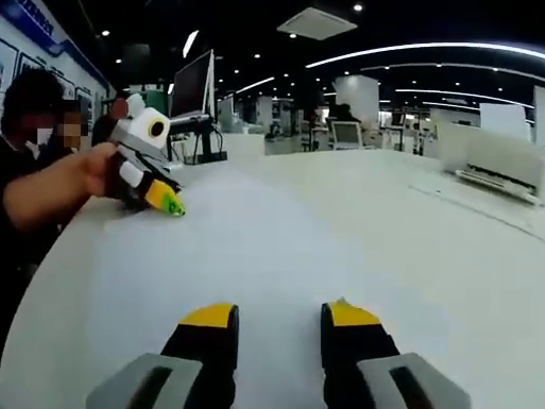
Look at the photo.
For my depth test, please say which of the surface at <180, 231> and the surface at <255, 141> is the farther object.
The surface at <255, 141>
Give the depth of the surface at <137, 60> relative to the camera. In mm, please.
1161 millimetres
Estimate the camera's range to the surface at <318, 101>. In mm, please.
4756 millimetres
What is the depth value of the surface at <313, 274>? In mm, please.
154 millimetres
